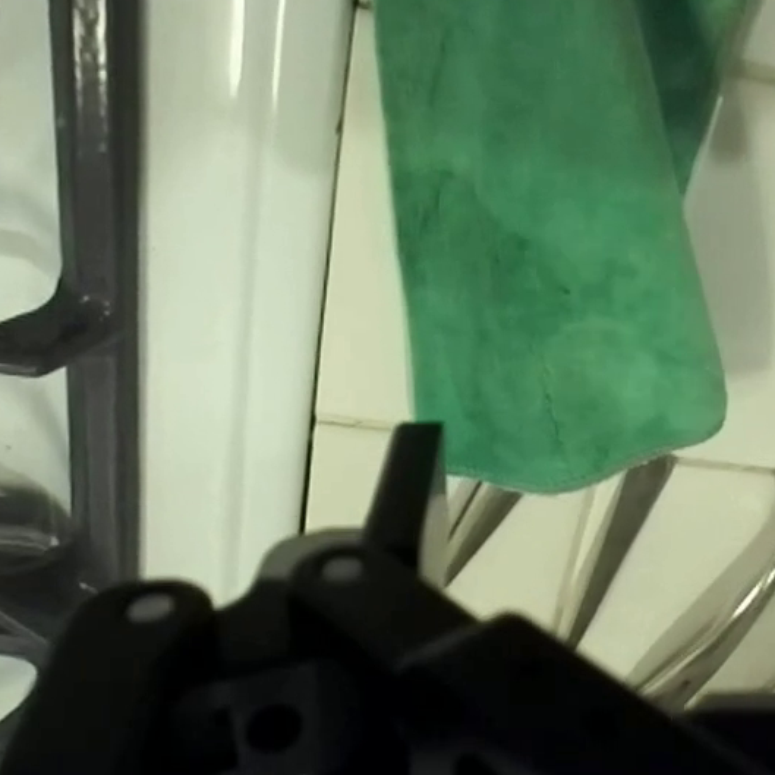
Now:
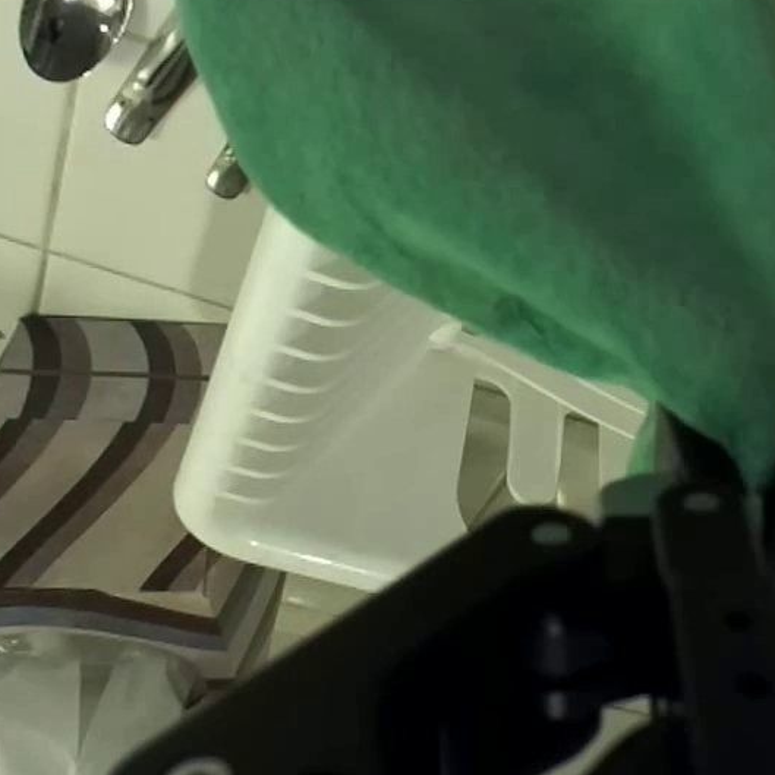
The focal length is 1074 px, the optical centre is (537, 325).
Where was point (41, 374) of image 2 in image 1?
out of view
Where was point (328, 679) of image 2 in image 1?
on the gripper
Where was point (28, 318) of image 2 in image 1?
out of view
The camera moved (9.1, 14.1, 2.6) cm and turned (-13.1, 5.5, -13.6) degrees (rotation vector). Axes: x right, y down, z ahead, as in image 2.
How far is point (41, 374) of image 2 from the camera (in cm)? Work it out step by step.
In image 1: out of view, so can't triangulate
Depth ≈ 41.0 cm
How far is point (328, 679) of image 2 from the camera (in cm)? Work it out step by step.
In image 1: it moves with the camera, so can't triangulate
Depth ≈ 9.6 cm
